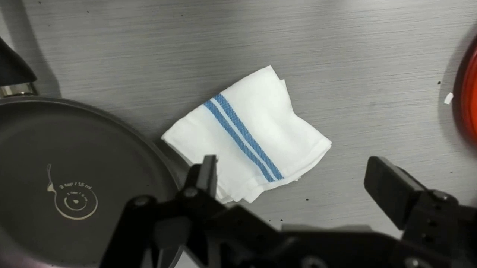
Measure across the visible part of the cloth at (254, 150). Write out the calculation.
Real size ≈ 15.2 cm
Endpoints: (213, 97), (281, 185)
Size in the image = √((281 - 213)² + (185 - 97)²) = 111 px
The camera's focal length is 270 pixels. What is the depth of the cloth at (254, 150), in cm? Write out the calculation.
Depth = focal length × real size / size in the image = 270 × 15.2 / 111 = 37.0 cm
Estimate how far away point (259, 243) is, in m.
0.082
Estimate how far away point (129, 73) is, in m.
0.337
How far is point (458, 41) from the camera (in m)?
0.370
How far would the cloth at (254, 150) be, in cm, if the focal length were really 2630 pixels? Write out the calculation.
Depth = focal length × real size / size in the image = 2630 × 15.2 / 111 = 360.1 cm
